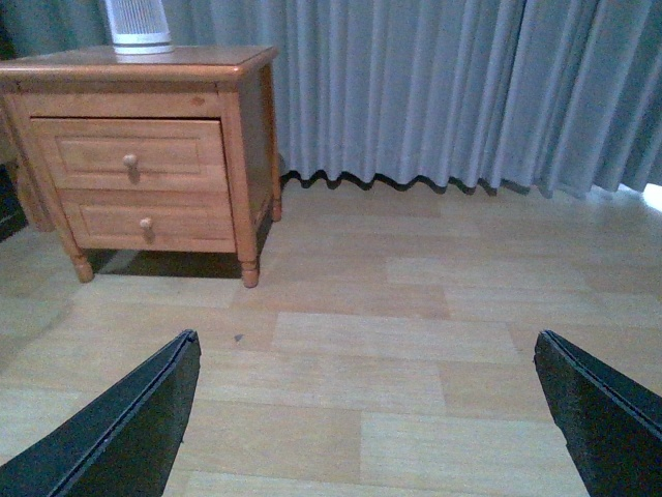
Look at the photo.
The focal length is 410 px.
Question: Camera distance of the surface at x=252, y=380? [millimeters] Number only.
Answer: 770

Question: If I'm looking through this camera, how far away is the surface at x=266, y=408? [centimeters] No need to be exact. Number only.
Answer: 71

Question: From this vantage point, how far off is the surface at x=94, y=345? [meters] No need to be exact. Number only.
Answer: 0.84

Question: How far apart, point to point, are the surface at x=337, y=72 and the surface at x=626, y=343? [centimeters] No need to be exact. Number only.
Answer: 104

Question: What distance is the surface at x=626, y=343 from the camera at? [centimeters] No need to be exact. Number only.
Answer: 85

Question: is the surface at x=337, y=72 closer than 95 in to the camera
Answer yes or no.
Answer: yes

